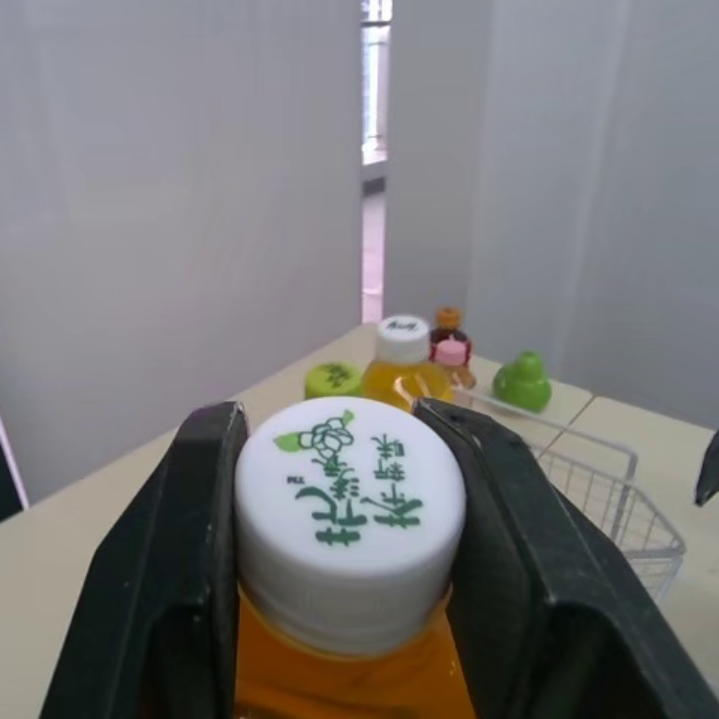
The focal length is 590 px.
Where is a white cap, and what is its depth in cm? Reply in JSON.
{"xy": [351, 490], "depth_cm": 7.5}
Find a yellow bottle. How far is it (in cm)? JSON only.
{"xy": [400, 375], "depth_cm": 34.3}
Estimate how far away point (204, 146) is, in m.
0.840
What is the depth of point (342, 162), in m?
1.040
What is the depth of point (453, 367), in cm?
61.9
